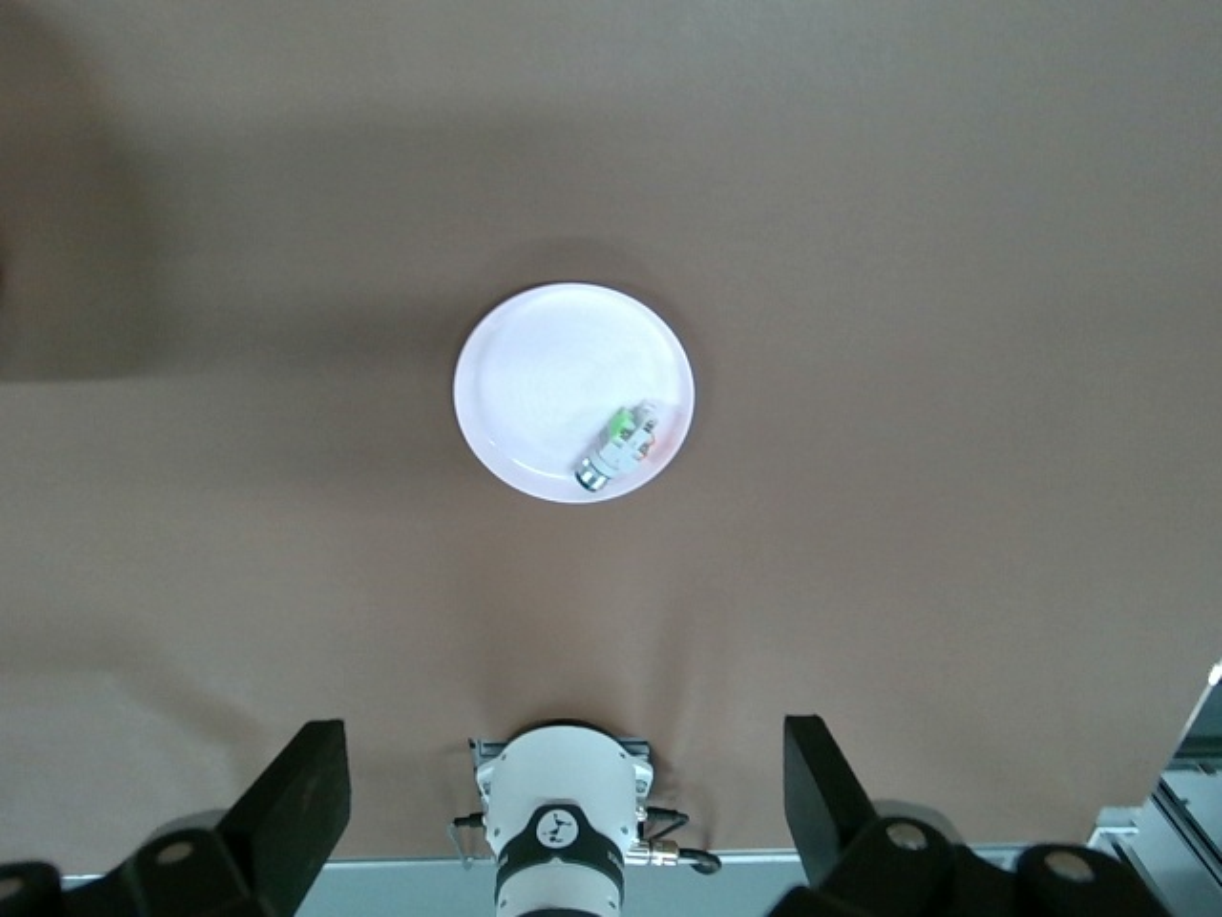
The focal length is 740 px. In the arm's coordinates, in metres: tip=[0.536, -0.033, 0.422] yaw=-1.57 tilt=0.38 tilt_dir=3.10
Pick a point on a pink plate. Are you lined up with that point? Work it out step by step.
Pink plate: at (526, 384)
Going straight down, the gripper lands at: (600, 268)
Gap right in the image: about -0.060 m
Gap up in the image: about -0.088 m
Image right, in the arm's axes = (cos(yaw), sin(yaw)) = (cos(-1.57), sin(-1.57)) = (0.001, -1.000)
Image up, in the arm's axes = (-sin(yaw), cos(yaw)) = (1.000, 0.001)
Move = gap right * image right + gap up * image up = -0.060 * (0.001, -1.000) + (-0.088) * (1.000, 0.001) = (-0.088, 0.060) m
New position = tip + move = (0.536, -0.033) + (-0.088, 0.060) = (0.448, 0.027) m
Length of the move = sqrt((-0.088)^2 + 0.060^2) = 0.107 m
Lined up (within 0.02 m)? 0.107 >= 0.02, so no
